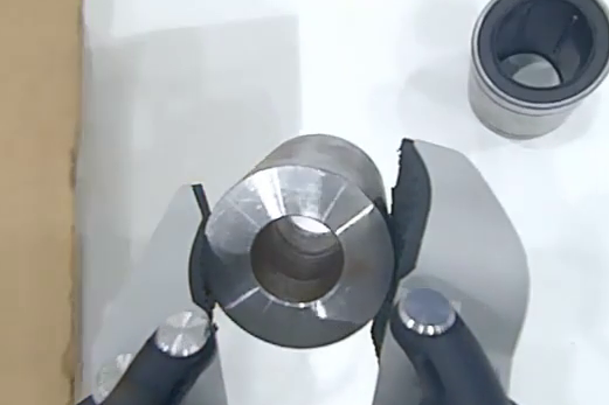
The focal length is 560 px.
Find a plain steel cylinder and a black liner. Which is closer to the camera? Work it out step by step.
Plain steel cylinder: at (303, 286), depth ~ 10.7 cm
Black liner: at (545, 57), depth ~ 25.8 cm
Compare the depths: 10.7 < 25.8
Closer: plain steel cylinder
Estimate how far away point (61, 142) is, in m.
0.148
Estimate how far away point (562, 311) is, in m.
0.258
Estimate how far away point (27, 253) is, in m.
0.149
